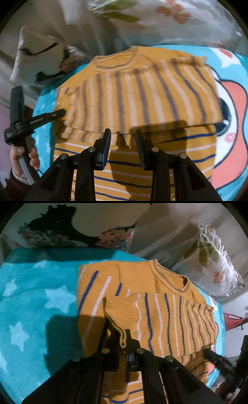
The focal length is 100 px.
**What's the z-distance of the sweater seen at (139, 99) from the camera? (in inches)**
6.9 inches

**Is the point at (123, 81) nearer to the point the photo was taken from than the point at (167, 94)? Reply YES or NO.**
NO

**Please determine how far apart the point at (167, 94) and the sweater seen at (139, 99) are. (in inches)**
2.1 inches

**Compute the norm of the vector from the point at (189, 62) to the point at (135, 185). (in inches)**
10.4 inches

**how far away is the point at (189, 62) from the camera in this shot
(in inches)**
5.9 inches

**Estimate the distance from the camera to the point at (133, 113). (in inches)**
6.6 inches

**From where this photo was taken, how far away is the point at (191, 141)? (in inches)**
4.6 inches

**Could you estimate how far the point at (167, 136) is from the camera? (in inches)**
5.5 inches

